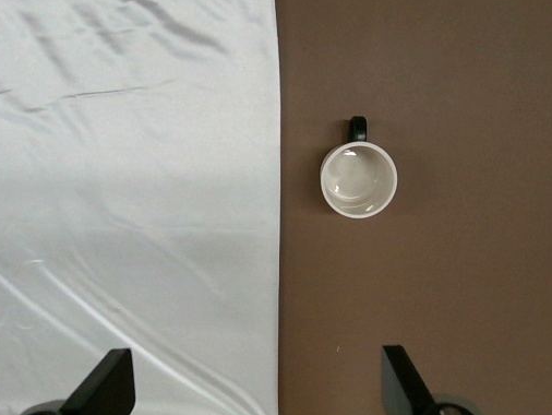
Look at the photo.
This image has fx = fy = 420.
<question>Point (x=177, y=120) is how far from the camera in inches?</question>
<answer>The camera is separated from point (x=177, y=120) by 23.6 in.</answer>
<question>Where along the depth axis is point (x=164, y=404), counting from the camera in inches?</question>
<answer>From the viewpoint of this photo, point (x=164, y=404) is 26.9 in away.</answer>
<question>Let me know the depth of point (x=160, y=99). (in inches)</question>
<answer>Point (x=160, y=99) lies at roughly 23.4 in from the camera.</answer>
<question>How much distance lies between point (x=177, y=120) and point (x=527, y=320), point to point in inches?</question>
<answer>Measured in 3D, the distance from point (x=177, y=120) to point (x=527, y=320) is 23.6 in.</answer>
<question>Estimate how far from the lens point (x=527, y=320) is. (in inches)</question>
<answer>The picture puts point (x=527, y=320) at a depth of 24.8 in.</answer>
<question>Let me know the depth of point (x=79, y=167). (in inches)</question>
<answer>Relative to the camera, point (x=79, y=167) sits at a depth of 24.3 in.</answer>
